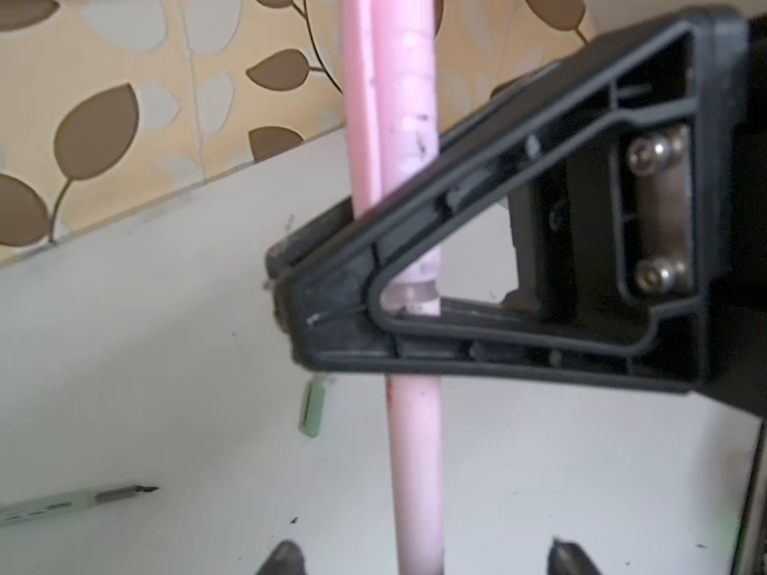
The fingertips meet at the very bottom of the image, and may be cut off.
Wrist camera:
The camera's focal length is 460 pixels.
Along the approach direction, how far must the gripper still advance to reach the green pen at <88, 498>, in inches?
7
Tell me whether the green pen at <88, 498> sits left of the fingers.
Yes.
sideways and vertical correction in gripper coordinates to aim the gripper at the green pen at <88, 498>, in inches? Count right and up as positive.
(-10, -7)
